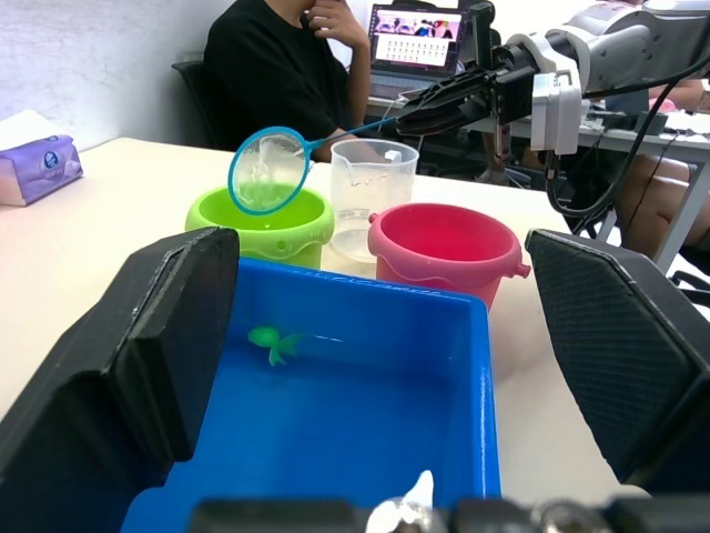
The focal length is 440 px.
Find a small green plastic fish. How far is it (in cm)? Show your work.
Pixel: (267, 338)
Edge pixels: (249, 340), (294, 352)
Apparent size = √((294 − 249)² + (352 − 340)²) = 47 px
Real size ≈ 3.3 cm
Depth = focal length × real size / apparent size = 440 × 3.3 / 47 = 30.9 cm
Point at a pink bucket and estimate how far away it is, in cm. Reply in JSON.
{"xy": [425, 244], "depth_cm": 37.4}
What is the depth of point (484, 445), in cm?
18.2
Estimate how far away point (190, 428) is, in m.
0.069
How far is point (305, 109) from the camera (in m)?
0.940
